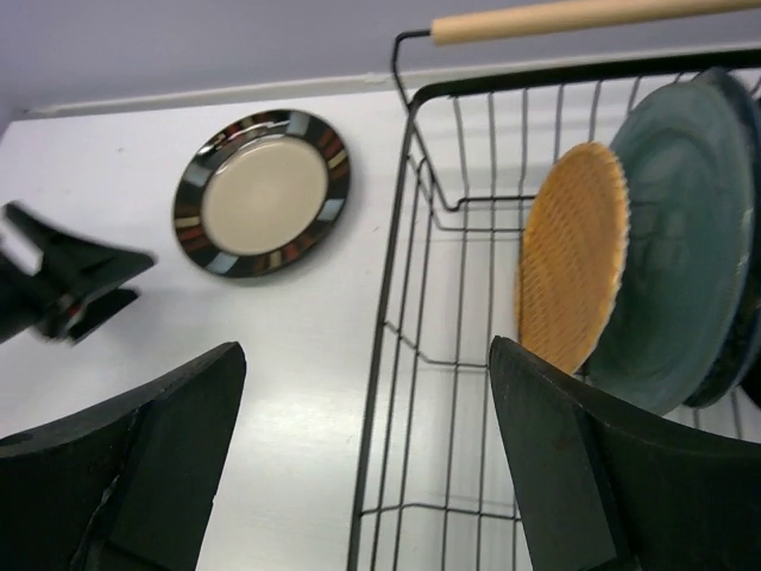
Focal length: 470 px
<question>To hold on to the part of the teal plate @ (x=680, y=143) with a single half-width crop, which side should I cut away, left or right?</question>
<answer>left</answer>
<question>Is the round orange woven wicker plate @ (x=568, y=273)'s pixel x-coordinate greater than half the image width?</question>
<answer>yes</answer>
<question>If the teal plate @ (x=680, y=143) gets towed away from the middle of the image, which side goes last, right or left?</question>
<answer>left</answer>
